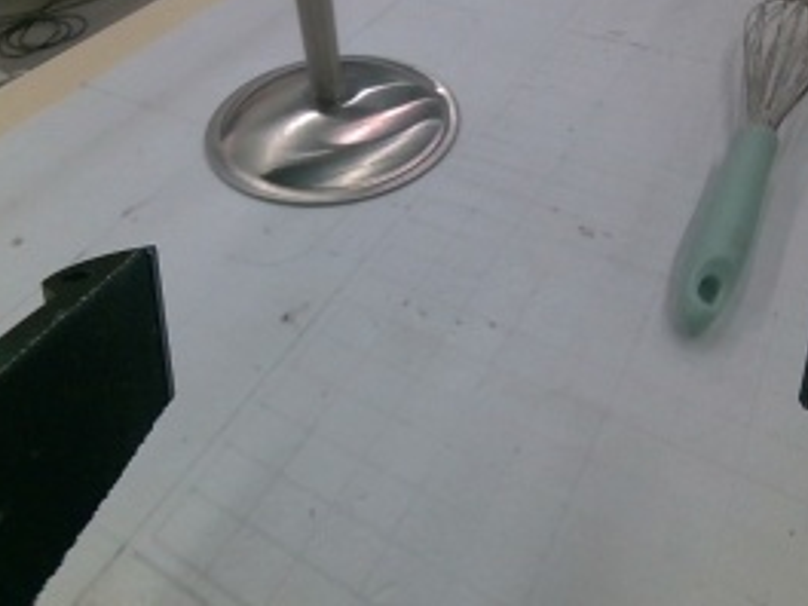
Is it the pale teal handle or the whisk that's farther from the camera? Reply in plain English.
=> When the pale teal handle and the whisk are compared by camera distance, the farther is the whisk.
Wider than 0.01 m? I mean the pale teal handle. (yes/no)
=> Yes
